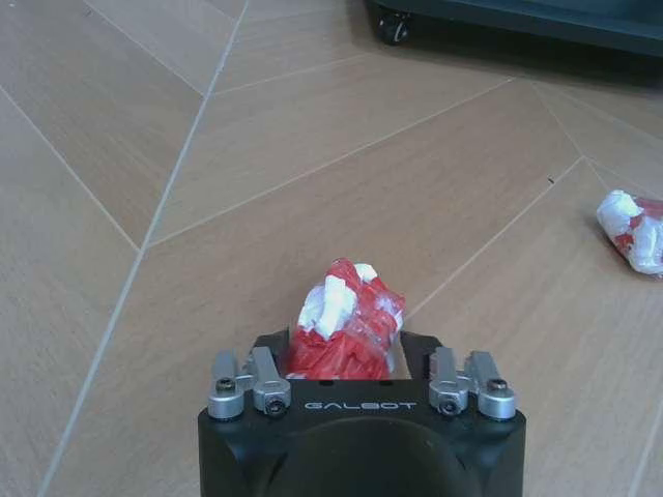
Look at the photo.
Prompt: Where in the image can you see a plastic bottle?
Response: no plastic bottle visible

